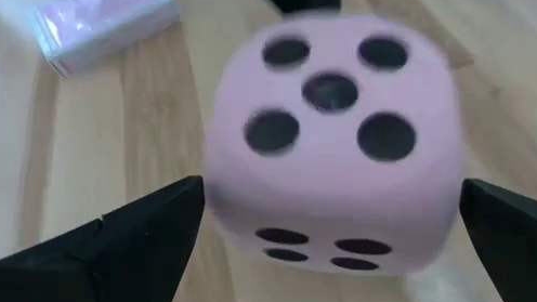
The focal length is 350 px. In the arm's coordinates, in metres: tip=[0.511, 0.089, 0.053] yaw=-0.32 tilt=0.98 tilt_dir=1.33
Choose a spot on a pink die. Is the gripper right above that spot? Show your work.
Pink die: pixel (334, 153)
Going straight down, the gripper lands at: (335, 190)
Error right in the picture: about 0.000 m
Error up in the picture: about 0.002 m
Picture right, in the arm's axes = (cos(yaw), sin(yaw)) = (cos(-0.32), sin(-0.32)) = (0.949, -0.315)
Picture up, in the arm's axes = (-sin(yaw), cos(yaw)) = (0.315, 0.949)
Move = error right * picture right + error up * picture up = 0.000 * (0.949, -0.315) + 0.002 * (0.315, 0.949) = (0.001, 0.002) m
Goal = tip + move = (0.511, 0.089) + (0.001, 0.002) = (0.512, 0.091) m
Distance to move = sqrt(0.001^2 + 0.002^2) = 0.002 m
Lined up (within 0.02 m)? 0.002 < 0.02, so yes
